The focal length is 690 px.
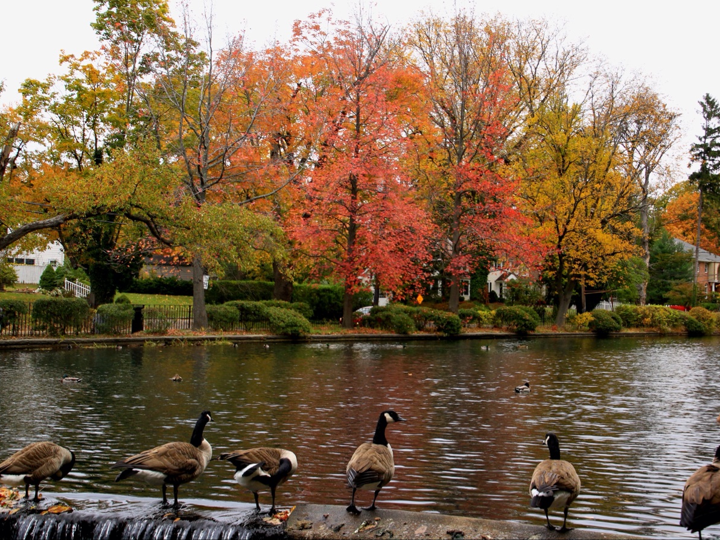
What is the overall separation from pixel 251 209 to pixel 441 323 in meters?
12.0

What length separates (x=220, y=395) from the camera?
52.5 ft

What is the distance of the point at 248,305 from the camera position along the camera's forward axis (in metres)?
33.2

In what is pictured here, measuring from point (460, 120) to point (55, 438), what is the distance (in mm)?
34017

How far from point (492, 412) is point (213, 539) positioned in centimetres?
942

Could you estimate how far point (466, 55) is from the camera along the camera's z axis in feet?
136

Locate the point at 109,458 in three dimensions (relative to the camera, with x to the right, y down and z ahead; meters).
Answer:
(-3.52, 2.65, 9.76)

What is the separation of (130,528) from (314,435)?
5.39 meters

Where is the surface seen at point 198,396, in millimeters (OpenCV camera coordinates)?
(-3659, 2879, 15749)

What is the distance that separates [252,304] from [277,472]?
2701 cm

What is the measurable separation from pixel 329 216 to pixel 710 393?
21.6 m

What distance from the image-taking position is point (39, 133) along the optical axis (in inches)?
1431

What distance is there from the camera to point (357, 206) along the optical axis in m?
36.4

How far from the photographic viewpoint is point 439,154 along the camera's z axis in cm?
4330

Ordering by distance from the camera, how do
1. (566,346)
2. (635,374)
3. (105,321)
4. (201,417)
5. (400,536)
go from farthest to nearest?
1. (566,346)
2. (105,321)
3. (635,374)
4. (201,417)
5. (400,536)

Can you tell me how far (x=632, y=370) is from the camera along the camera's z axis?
79.6ft

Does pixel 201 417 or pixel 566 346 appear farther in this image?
pixel 566 346

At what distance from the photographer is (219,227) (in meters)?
27.4

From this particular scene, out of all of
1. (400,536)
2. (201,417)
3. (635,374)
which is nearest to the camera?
(400,536)

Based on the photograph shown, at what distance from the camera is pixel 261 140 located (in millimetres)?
36652

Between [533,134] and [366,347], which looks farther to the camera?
[533,134]

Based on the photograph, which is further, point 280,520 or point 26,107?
point 26,107

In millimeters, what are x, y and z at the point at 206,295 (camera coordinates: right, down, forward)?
(-9849, 1623, 44385)
